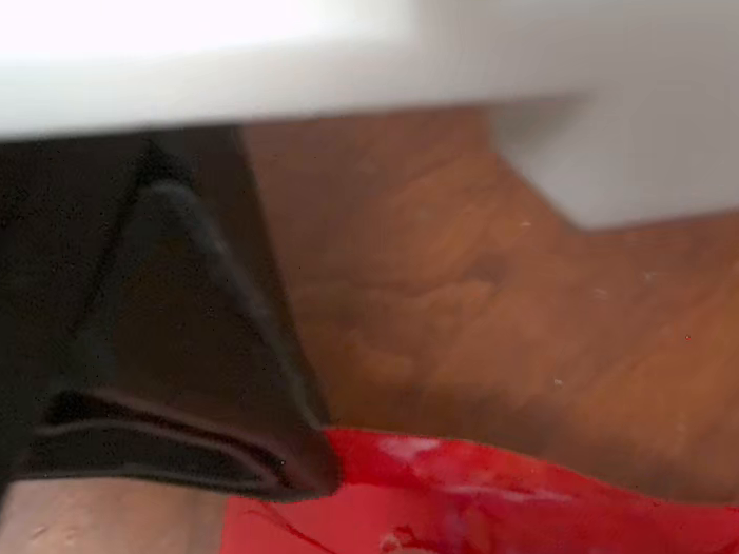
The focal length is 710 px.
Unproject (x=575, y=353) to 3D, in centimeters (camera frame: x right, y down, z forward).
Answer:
(4.3, 1.5, 14.8)

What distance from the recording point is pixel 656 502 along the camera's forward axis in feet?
0.458

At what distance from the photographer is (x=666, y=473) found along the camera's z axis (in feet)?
0.462

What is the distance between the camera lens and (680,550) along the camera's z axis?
0.137 m

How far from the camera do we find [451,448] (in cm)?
13.9

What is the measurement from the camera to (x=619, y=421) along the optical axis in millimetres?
144

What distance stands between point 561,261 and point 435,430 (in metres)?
0.044

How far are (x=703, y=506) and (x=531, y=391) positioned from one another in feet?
0.129

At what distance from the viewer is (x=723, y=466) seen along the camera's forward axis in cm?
14.1

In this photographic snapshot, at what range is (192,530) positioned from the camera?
13.9 cm

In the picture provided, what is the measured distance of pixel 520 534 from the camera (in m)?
0.138

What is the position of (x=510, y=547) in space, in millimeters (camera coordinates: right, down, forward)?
(27, 48, 138)

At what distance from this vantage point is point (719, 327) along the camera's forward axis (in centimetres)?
14.9

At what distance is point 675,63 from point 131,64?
0.032m

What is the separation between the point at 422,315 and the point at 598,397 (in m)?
0.040

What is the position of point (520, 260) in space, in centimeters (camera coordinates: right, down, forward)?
(3.3, -0.4, 15.3)
